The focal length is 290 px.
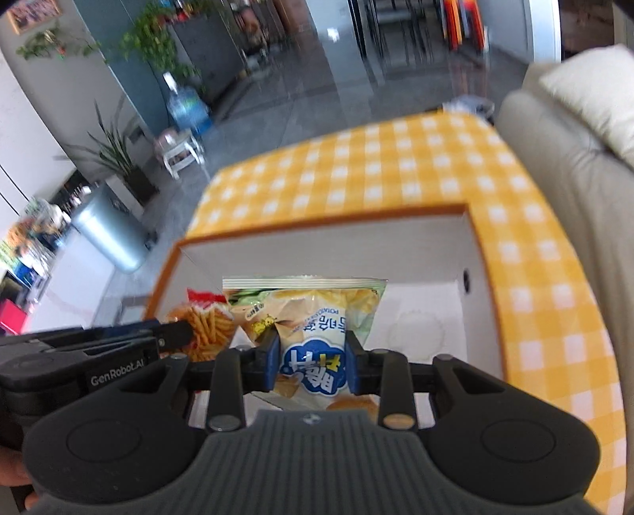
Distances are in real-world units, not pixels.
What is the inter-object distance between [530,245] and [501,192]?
99mm

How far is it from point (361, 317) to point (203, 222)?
17.31 inches

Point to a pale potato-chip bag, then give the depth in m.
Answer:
[313, 317], 0.132 m

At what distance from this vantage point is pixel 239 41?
2878 millimetres

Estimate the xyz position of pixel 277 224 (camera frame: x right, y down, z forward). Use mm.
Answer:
(-32, -38, 262)

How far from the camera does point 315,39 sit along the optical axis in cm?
346.5

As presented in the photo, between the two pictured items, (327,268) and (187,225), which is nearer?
(327,268)

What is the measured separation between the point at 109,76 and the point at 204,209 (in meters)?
1.966

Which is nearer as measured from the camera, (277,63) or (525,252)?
(525,252)

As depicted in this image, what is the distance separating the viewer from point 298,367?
0.126 metres

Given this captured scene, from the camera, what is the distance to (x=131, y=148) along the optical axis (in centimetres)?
171.5

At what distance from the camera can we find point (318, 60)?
249.9 cm

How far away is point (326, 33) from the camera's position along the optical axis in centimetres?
335.9

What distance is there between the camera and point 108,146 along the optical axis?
139.0cm

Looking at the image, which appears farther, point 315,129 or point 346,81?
point 346,81

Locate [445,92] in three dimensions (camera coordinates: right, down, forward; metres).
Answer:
(0.783, -1.041, 1.416)

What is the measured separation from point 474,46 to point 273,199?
2.622 meters

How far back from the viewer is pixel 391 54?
82.67 inches
